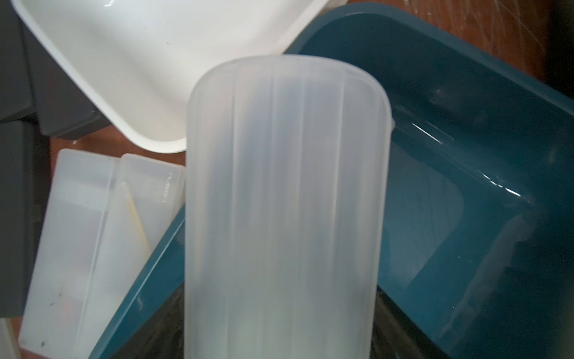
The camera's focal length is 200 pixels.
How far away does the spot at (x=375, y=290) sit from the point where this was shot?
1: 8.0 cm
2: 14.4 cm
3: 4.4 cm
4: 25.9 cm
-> 1
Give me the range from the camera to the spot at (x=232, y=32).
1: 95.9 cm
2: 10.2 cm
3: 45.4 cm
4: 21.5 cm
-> 4
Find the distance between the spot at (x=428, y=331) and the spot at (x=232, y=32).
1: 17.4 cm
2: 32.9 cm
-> 2
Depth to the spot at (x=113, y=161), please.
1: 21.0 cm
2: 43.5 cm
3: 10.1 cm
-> 1
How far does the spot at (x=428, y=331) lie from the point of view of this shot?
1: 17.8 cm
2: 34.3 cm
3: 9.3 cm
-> 1
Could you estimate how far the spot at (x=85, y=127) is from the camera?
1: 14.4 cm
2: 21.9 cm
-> 2
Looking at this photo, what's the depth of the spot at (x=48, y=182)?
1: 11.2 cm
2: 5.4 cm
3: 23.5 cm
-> 3
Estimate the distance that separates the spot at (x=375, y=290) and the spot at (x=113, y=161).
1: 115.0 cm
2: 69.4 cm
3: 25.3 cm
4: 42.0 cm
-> 3
